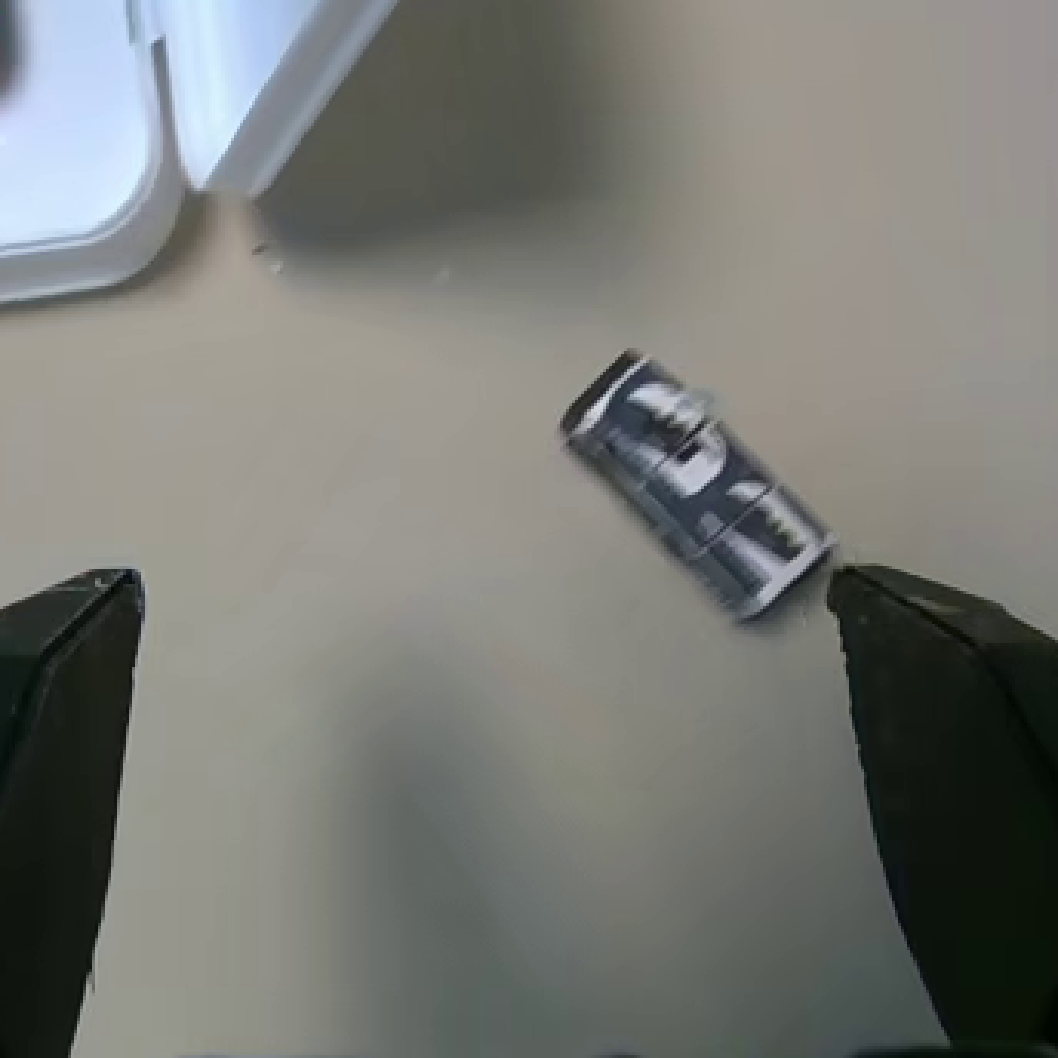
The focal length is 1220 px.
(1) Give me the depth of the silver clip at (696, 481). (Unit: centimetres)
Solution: Around 18.1 centimetres
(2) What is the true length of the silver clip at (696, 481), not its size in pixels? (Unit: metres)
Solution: Around 0.043 metres
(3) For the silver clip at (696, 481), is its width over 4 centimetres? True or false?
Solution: False
